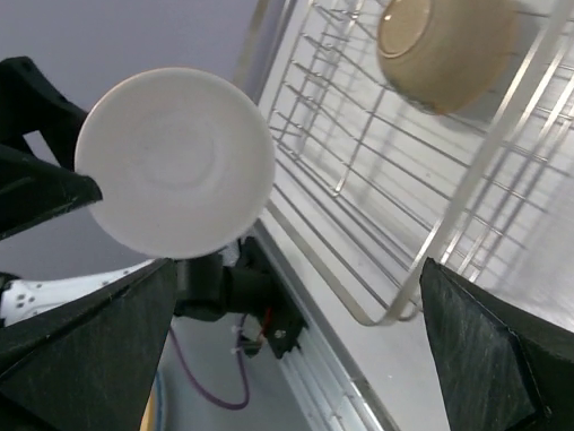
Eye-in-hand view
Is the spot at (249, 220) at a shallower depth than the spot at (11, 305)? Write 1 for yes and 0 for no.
1

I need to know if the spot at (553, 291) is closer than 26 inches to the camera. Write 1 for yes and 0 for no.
1

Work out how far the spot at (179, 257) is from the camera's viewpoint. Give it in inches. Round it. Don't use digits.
eleven inches

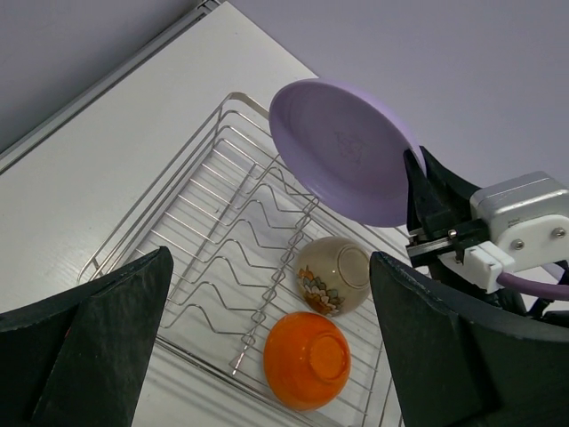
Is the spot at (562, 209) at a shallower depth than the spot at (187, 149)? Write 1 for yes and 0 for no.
1

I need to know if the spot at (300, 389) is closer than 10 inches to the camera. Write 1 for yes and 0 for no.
0

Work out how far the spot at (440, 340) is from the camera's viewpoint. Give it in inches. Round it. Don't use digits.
three inches

